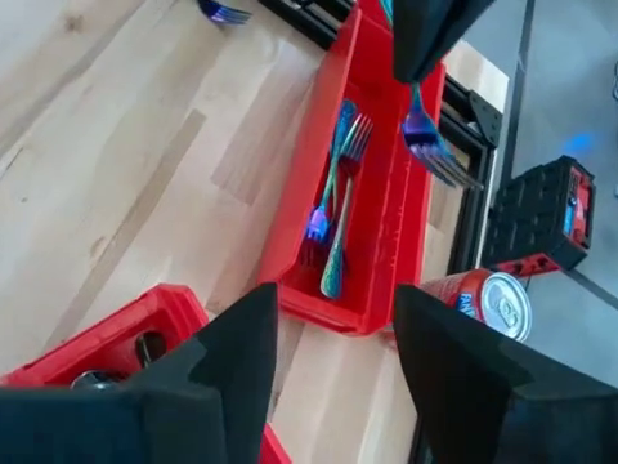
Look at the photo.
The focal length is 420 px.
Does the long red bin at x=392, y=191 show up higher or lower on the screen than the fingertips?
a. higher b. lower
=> a
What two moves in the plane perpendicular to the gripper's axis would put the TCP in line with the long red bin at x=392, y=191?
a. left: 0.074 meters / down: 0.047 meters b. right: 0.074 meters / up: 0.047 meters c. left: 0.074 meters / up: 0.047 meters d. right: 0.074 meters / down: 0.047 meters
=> d
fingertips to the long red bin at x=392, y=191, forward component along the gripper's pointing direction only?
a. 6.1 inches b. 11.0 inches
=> b
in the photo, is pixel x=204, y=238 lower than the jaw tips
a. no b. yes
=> a
